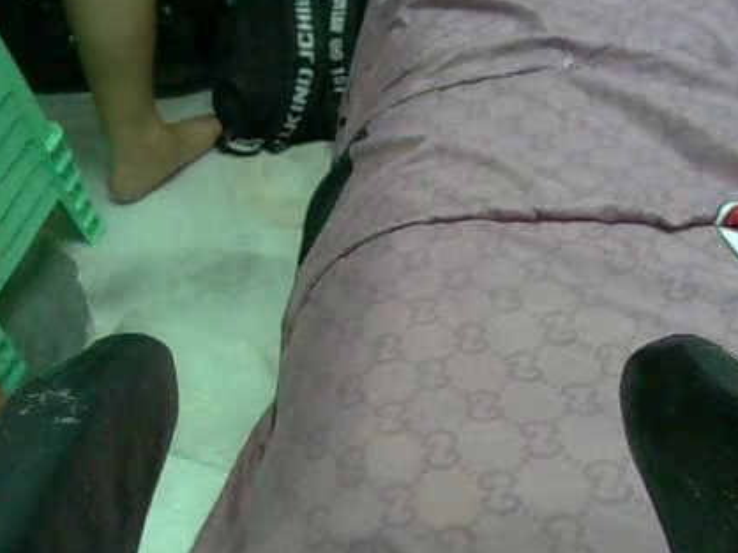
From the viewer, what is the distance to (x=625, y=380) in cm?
10.3

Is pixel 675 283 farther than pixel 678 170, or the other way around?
pixel 678 170

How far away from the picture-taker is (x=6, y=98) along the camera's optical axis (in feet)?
2.566

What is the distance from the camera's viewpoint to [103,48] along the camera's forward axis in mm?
851

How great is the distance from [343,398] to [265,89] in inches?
33.18

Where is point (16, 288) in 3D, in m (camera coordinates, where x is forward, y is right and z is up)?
(0.873, -0.437, -0.016)

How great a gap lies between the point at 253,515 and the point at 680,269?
0.636ft

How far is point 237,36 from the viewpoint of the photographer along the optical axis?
1.043 metres

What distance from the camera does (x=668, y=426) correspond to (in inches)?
3.50

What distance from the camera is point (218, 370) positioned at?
794 mm

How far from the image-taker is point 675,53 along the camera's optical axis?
0.416m

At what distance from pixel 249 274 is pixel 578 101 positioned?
22.59 inches

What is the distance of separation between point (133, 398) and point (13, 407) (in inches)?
0.61

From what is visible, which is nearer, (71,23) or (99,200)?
(71,23)

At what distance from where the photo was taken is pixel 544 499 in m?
0.211

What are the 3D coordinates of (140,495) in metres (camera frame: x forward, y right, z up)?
(0.088, -0.029, -0.028)

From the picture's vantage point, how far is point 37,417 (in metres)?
0.068

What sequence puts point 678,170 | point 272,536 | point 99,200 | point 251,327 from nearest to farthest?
point 272,536
point 678,170
point 251,327
point 99,200

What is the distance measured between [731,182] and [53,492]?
1.103ft

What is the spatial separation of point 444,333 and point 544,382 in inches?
1.71

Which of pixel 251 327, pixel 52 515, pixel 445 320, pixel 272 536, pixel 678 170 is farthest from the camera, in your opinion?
pixel 251 327

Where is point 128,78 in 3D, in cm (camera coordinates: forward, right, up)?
(88.0, -29.4, 23.9)

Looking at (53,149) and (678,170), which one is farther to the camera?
(53,149)
